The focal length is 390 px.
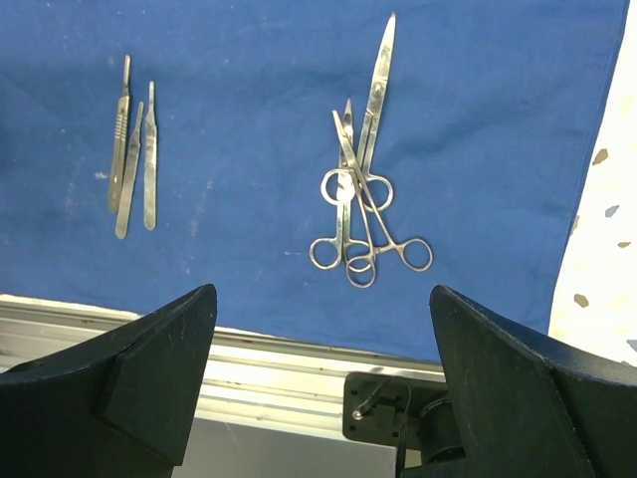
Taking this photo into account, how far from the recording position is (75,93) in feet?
1.05

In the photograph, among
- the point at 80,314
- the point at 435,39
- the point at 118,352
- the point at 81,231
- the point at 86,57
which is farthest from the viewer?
the point at 80,314

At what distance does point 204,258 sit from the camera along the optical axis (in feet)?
1.14

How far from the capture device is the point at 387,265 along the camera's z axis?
0.32 meters

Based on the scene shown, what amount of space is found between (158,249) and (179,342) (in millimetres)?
270

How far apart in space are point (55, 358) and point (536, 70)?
0.30 metres

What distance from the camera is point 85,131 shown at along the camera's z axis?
33.1 cm

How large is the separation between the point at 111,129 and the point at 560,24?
1.123 feet

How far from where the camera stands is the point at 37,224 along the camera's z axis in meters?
0.37

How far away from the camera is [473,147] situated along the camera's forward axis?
0.28m

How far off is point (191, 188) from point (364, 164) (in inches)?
5.80

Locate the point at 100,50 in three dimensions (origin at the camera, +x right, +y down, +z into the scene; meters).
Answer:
(-0.179, -0.154, 0.305)

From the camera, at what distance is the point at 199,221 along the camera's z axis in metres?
0.34

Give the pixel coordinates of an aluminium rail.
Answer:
[260, 373]

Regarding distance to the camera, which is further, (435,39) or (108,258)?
(108,258)

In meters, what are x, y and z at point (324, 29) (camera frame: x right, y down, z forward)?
(-0.001, -0.151, 0.273)

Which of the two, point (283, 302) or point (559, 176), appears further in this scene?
point (283, 302)

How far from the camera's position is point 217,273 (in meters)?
0.35
